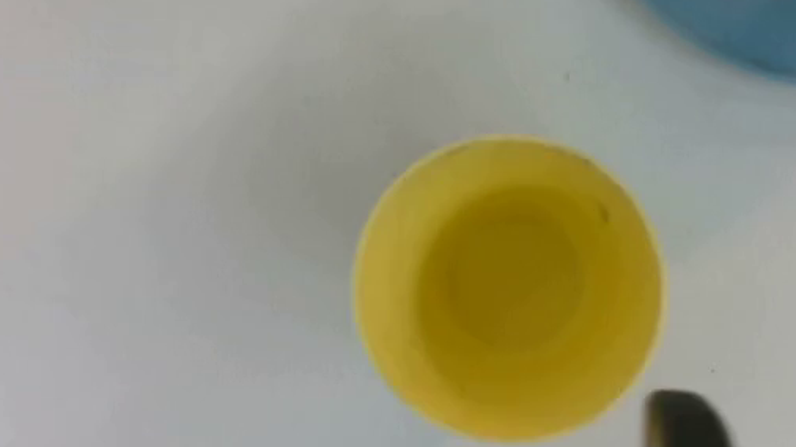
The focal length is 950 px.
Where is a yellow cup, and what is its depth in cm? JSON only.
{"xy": [508, 276], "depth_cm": 31.2}
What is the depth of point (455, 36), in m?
0.32
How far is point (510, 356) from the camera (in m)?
0.31
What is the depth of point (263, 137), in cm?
32.8
